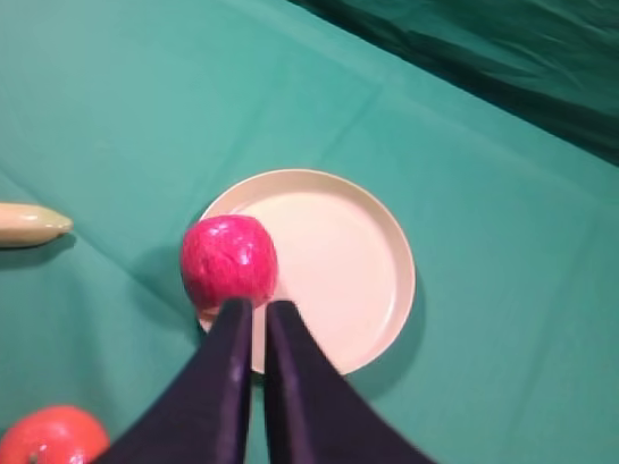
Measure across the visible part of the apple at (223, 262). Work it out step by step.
Real size: about 7.1 cm
Edges: (182, 269), (276, 255)
Apparent size = sqrt((276 - 182)^2 + (269 - 255)^2) = 95 px
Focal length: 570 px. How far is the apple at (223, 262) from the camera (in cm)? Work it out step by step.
Depth = focal length * real size / apparent size = 570 * 7.1 / 95 = 42.6 cm
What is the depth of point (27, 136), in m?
0.551
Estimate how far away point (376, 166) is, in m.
0.535
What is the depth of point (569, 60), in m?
0.532
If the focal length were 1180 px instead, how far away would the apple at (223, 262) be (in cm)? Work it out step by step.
Depth = focal length * real size / apparent size = 1180 * 7.1 / 95 = 88.2 cm
